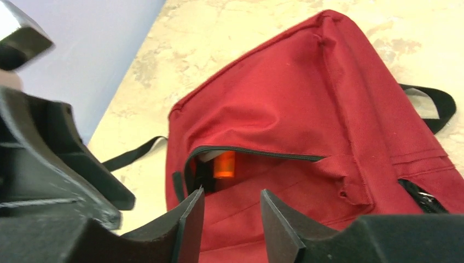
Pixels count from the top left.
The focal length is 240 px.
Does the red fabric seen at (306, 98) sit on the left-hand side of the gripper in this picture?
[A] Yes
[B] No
[B] No
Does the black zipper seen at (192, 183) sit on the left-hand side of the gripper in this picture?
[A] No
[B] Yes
[B] Yes
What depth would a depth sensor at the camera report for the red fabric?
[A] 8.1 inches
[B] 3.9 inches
[A] 8.1 inches
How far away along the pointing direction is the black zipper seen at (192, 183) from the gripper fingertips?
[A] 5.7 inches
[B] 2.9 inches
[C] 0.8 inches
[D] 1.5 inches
[B] 2.9 inches
